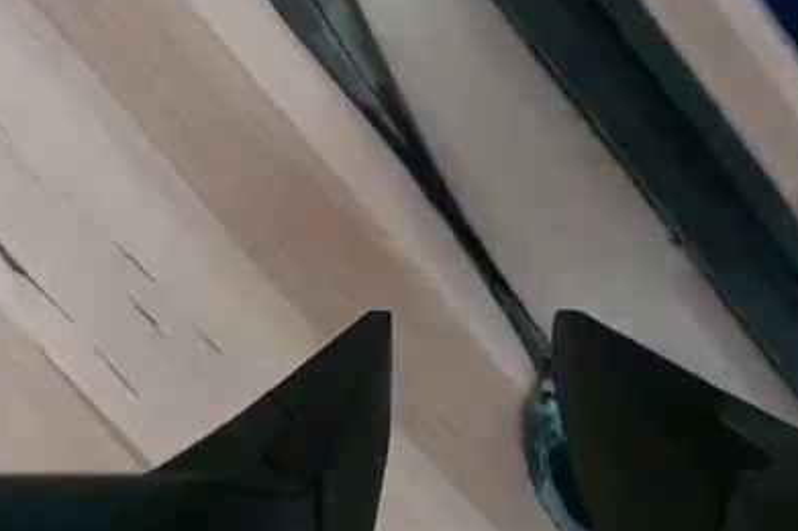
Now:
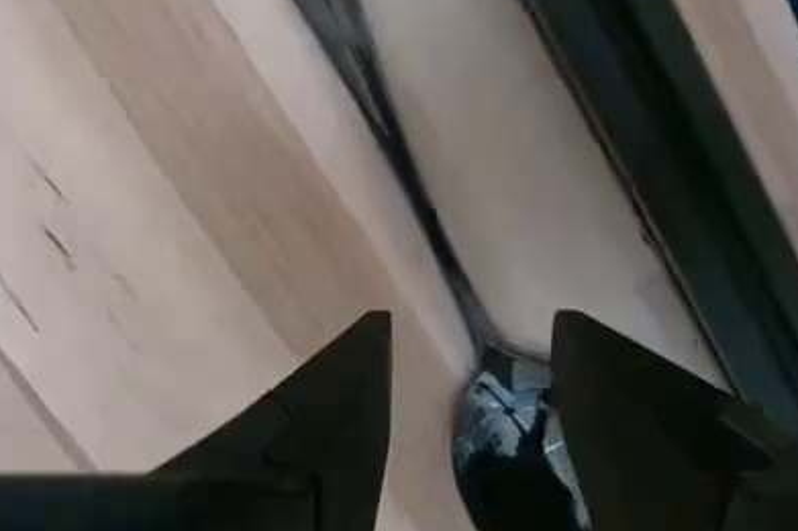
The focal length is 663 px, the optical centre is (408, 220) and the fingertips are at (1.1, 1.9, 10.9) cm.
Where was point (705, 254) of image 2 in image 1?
[729, 250]
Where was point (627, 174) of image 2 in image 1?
[648, 186]
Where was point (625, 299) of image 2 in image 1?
[662, 298]
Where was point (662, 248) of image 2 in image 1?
[689, 248]
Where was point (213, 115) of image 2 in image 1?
[270, 181]
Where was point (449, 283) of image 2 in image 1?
[499, 300]
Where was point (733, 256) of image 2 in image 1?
[758, 249]
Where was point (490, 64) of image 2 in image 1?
[505, 100]
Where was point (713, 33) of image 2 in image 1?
[699, 45]
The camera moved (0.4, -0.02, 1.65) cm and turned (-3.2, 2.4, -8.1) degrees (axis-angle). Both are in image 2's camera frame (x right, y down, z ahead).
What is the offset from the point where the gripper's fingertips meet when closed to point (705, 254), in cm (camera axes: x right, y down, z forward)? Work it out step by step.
Match in image 1: (729, 250)
Lens distortion: small
Without the rotation = (729, 250) rotated by (3.2, -2.4, 8.1) degrees = (690, 255)
Disparity in x = 690 - 705 = -15 px
Pixels from centre = 690 - 408 = 282 px
Depth = (focal length * move right - pixels from centre * move ahead) / disparity = (663 * 0.4 - 282 * 1.65) / (-15) = (265.2 - 465.3) / (-15) = -200.1 / (-15) = 13.3 cm
Right of the camera = (x - centre x) * depth / focal length = (705 - 408) * 13.3 / 663 = 6.0 cm
Down from the camera = (y - centre y) * depth / focal length = (254 - 220) * 13.3 / 663 = 0.7 cm
Offset = (right, down, depth) - fingertips = (6.0, 0.7, 13.3) - (1.1, 1.9, 10.9) = (4.9, -1.2, 2.4) cm
Between the fingers? no
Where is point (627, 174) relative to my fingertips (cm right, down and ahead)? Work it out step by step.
Match in image 1: (648, 186)
Lens distortion: small
Without the rotation = (648, 186) rotated by (3.2, -2.4, 8.1) degrees = (623, 182)
Disparity in y = 182 - 174 = 8 px, too small to triangulate
Estimated depth ~ 12.2 cm
Right of the camera = (x - centre x) * depth / focal length = (627 - 408) * 12.2 / 663 = 4.0 cm
Down from the camera = (y - centre y) * depth / focal length = (174 - 220) * 12.2 / 663 = -0.8 cm
Offset = (right, down, depth) - fingertips = (4.0, -0.8, 12.2) - (1.1, 1.9, 10.9) = (2.9, -2.7, 1.3) cm
Between the fingers? no
